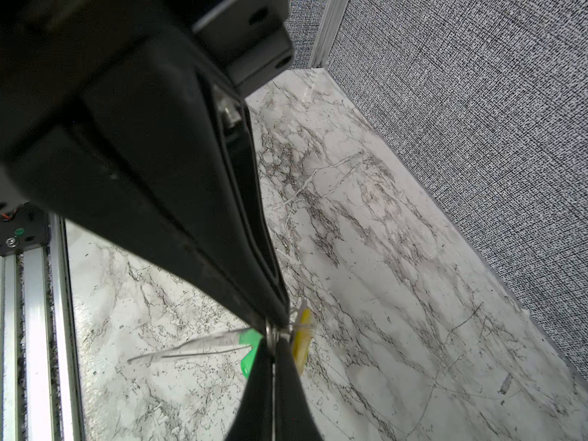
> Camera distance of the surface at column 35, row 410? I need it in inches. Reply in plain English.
I'd estimate 10.1 inches.
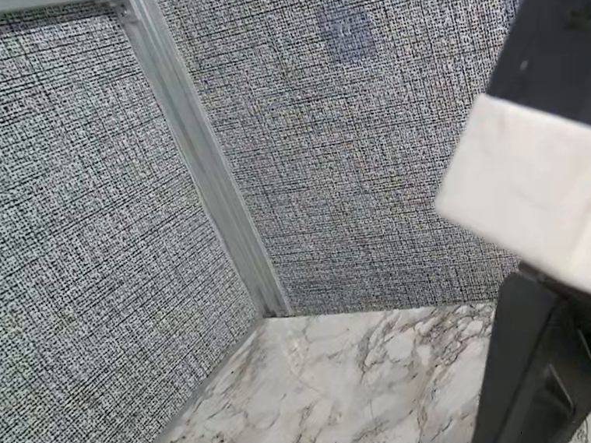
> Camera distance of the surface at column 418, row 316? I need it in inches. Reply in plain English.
I'd estimate 27.8 inches.
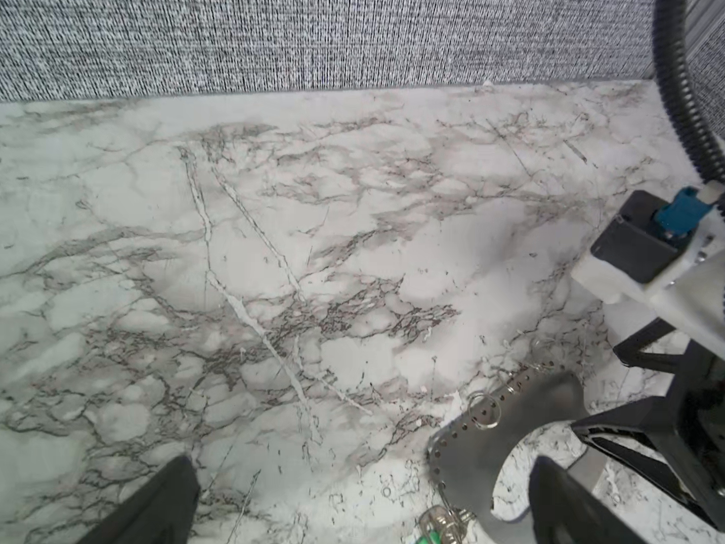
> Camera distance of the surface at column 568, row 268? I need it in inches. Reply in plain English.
I'd estimate 13.6 inches.
